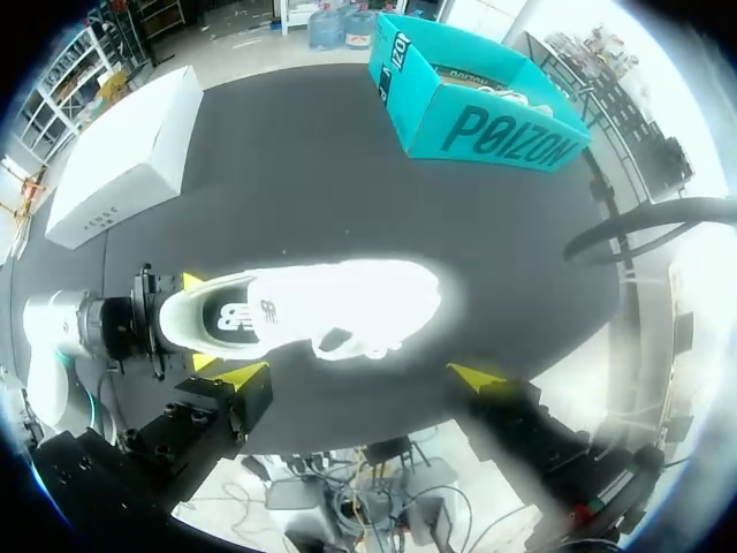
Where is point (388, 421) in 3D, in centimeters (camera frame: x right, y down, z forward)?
(3.6, 18.6, 27.8)

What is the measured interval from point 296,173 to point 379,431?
0.376 metres

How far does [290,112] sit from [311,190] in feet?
0.594

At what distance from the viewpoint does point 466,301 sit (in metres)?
0.319

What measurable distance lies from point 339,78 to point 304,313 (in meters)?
0.474

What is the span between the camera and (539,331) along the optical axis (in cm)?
32.7

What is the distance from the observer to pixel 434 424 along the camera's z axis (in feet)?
0.928

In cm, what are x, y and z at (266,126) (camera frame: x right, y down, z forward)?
(-16.2, -26.1, 33.4)

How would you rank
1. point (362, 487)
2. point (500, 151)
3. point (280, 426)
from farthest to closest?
point (362, 487) > point (500, 151) > point (280, 426)

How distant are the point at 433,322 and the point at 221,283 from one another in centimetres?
25.6

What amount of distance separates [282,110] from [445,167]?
0.304 metres

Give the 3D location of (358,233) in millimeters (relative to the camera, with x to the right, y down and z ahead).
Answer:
(-4, -60, 317)

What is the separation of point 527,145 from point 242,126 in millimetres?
510

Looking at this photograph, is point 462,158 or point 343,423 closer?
point 343,423

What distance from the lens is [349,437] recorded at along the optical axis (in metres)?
0.269

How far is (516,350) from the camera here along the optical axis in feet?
1.035

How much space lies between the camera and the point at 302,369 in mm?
279

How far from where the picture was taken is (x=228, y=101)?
338 mm

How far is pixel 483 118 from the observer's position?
10.00 inches

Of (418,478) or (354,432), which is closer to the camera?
(354,432)

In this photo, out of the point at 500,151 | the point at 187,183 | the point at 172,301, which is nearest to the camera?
the point at 172,301

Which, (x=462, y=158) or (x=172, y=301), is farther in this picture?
(x=462, y=158)

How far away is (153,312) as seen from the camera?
216 mm
